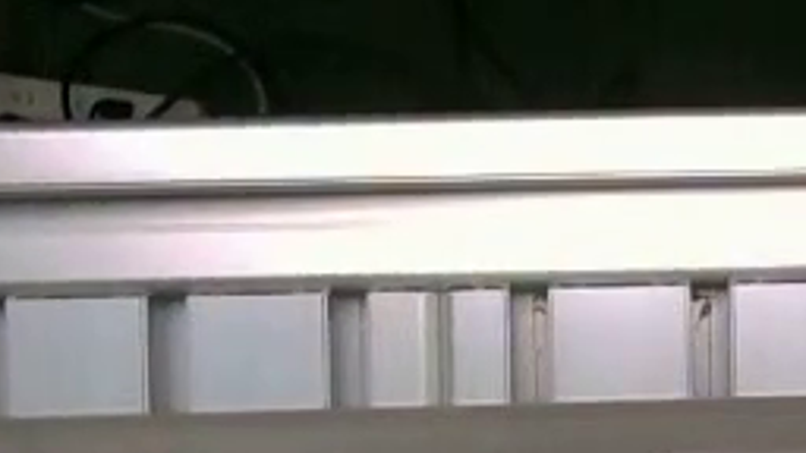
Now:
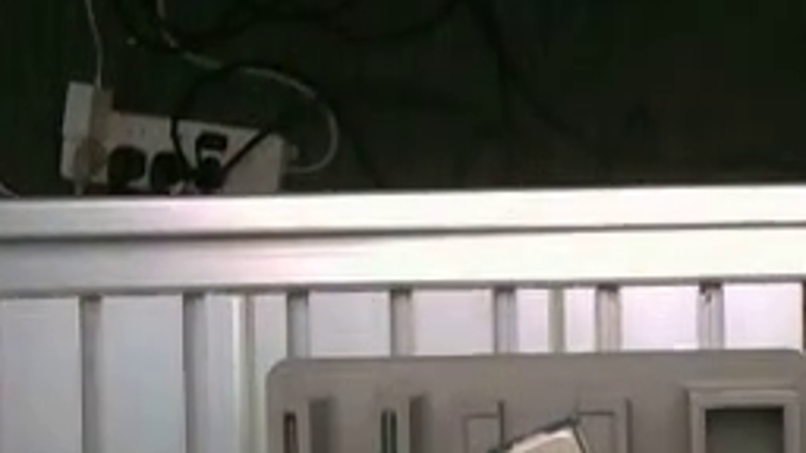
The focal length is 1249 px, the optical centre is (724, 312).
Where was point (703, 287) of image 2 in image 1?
[697, 289]
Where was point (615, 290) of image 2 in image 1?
[542, 295]
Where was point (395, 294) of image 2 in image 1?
[157, 301]
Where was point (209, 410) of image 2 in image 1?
out of view
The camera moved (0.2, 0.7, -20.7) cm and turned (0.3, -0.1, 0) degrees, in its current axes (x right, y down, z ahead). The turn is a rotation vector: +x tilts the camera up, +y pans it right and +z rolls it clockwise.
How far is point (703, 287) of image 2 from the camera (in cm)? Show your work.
Match in image 1: (697, 289)
Lens distortion: small
With the camera's turn undone = (697, 289) rotated by (-0.3, 0.1, 0) degrees = (699, 296)
Parallax in y = 296 - 287 = 9 px, too small to triangulate
Depth by eye ≈ 48.7 cm
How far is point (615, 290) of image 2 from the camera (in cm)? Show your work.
Match in image 1: (542, 295)
Lens distortion: small
With the camera's turn undone = (542, 295) rotated by (-0.3, 0.1, 0) degrees = (544, 302)
Parallax in x = 544 - 615 = -71 px
Pixels from centre = 544 - 724 = -180 px
Depth = (focal length × move right - pixels from centre × move ahead) / parallax = (1249 × 0.2 - (-180) × (-20.7)) / (-71) = (249.8 - 3726) / (-71) = -3476.2 / (-71) = 49.0 cm
